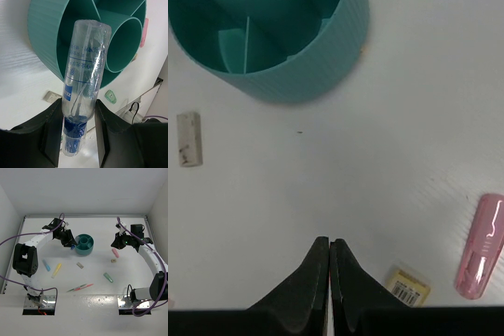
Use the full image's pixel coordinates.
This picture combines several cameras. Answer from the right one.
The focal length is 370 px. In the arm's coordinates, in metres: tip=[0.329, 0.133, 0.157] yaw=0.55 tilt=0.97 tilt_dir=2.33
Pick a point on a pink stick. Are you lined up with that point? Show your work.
Pink stick: pixel (485, 245)
Going straight down, the gripper lands at: (390, 235)
Error right in the image ~ 0.075 m
Error up in the image ~ -0.007 m
Image right, in the arm's axes = (cos(yaw), sin(yaw)) = (cos(0.55), sin(0.55)) = (0.853, 0.523)
Image up, in the arm's axes = (-sin(yaw), cos(yaw)) = (-0.523, 0.853)
Move = error right * image right + error up * image up = 0.075 * (0.853, 0.523) + (-0.007) * (-0.523, 0.853) = (0.068, 0.033) m
Goal = tip + move = (0.329, 0.133) + (0.068, 0.033) = (0.397, 0.166) m
Length of the move = sqrt(0.068**2 + 0.033**2) = 0.076 m
Lined up (within 0.02 m)? 0.076 >= 0.02, so no
